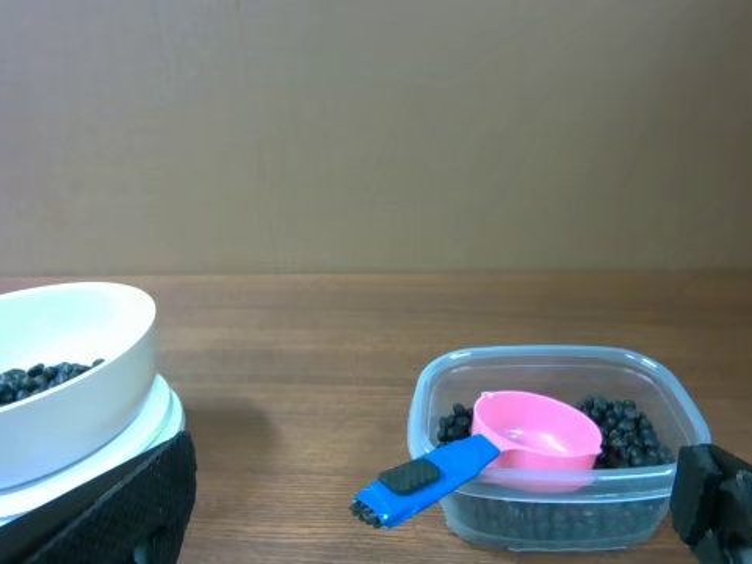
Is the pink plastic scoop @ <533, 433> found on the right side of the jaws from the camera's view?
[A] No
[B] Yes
[B]
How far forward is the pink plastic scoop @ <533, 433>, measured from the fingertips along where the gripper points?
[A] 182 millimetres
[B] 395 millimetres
[A]
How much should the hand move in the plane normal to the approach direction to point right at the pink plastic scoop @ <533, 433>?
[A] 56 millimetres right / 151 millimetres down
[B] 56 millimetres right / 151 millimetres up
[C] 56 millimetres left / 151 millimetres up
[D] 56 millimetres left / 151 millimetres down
[A]
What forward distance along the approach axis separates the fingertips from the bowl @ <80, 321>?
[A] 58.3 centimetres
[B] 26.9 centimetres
[B]
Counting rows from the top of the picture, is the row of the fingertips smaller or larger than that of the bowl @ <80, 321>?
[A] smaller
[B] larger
[B]
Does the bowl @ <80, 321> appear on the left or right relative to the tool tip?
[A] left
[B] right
[A]
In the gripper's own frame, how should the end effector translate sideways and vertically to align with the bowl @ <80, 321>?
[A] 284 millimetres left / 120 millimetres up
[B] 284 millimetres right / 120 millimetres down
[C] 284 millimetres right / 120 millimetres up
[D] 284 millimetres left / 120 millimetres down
[D]
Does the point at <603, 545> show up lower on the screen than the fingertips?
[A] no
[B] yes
[B]
